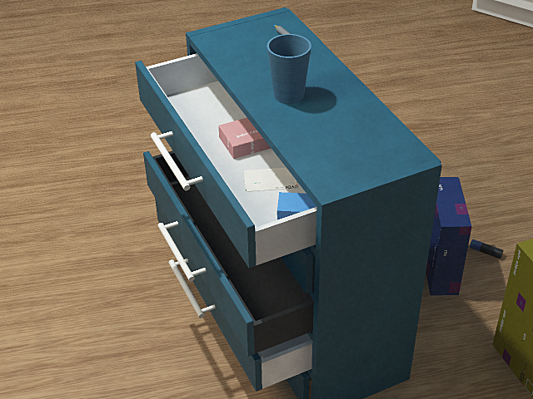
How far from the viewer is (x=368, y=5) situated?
2.773 metres

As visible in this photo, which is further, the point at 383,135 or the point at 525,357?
the point at 525,357

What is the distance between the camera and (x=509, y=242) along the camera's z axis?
1.989 metres

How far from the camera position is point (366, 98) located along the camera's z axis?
1.492 metres

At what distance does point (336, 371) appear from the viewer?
1583 mm

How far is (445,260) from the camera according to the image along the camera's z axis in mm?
1804

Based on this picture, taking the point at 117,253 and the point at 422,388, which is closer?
the point at 422,388

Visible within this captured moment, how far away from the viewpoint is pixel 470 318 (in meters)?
1.826

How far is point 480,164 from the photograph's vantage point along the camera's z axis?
86.33 inches

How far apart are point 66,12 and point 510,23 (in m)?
1.353

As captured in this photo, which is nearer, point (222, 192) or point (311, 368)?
point (222, 192)

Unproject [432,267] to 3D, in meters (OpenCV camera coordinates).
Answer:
(0.341, 0.139, 1.842)

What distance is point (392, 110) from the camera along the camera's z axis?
7.756 ft

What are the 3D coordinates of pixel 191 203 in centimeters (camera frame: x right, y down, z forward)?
(-14.7, 0.7, 176.4)

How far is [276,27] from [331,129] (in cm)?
31.1

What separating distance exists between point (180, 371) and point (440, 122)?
100.2cm

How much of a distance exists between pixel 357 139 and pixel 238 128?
9.54 inches
